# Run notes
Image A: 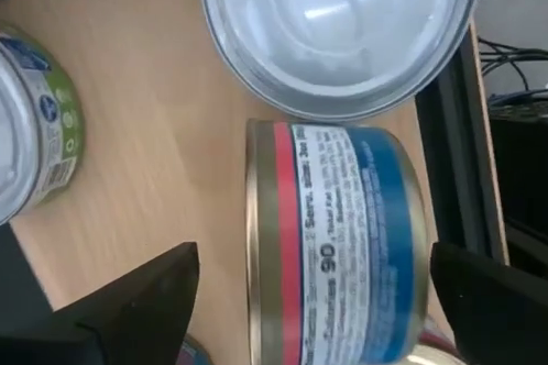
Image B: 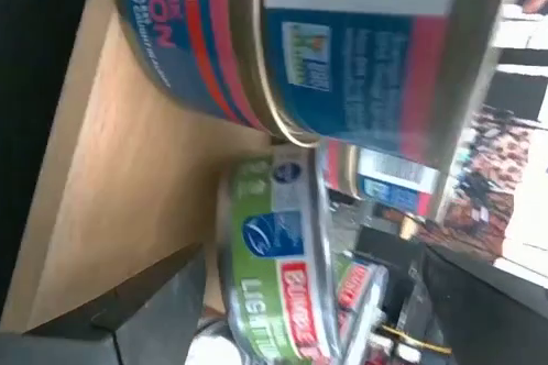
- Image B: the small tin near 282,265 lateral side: Left
